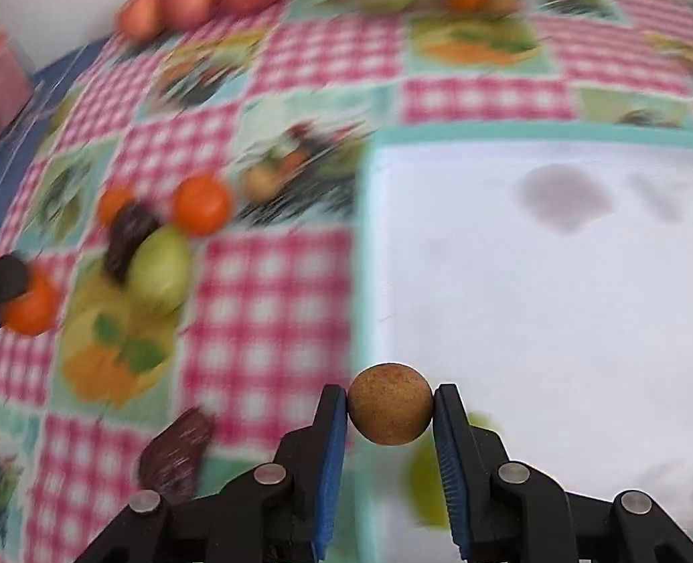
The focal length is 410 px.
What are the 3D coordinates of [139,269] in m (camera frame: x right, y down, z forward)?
(-0.117, -0.007, 0.212)

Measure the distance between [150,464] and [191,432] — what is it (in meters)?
0.028

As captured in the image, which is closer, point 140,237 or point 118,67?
point 140,237

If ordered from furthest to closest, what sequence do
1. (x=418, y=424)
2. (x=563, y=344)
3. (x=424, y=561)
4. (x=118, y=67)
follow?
(x=118, y=67) > (x=563, y=344) > (x=424, y=561) > (x=418, y=424)

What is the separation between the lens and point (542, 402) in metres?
0.171

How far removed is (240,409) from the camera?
0.202m

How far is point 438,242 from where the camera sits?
0.709 feet

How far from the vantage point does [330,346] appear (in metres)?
0.207

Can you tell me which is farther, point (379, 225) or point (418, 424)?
point (379, 225)

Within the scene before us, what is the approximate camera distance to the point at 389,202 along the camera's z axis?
0.762 feet

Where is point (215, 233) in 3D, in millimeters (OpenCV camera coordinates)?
(-83, -31, 252)

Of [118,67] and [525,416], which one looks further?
[118,67]

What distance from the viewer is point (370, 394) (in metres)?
0.116

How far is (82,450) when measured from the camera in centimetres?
20.7

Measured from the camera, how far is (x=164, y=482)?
6.54 inches

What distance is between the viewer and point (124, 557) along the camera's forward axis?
5.4 centimetres

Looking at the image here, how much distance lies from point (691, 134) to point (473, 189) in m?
0.160

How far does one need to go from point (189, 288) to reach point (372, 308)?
0.385ft

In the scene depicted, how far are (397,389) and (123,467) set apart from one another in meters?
0.186

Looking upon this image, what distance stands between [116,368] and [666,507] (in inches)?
12.63

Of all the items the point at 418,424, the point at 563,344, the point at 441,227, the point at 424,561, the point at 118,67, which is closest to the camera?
the point at 418,424

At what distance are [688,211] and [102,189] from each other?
439mm

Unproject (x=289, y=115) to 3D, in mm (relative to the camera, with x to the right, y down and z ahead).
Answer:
(-43, -120, 281)
